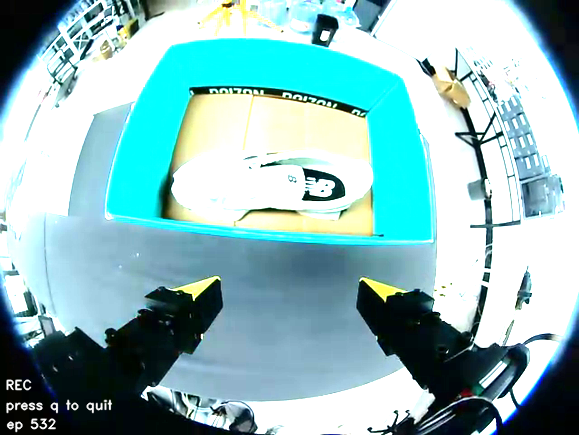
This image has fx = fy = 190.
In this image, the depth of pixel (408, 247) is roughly 36.8 centimetres.
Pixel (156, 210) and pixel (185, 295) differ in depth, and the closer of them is pixel (185, 295).
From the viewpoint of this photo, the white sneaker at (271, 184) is 23.6 centimetres away.
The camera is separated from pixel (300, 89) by 31.5 centimetres.
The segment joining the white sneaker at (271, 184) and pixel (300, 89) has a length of 22.3 centimetres.
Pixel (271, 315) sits 30.8 centimetres from the camera.
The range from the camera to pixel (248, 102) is 33.4 centimetres.
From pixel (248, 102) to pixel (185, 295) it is 37.2 centimetres.
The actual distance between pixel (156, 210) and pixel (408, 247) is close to 50.5 centimetres.
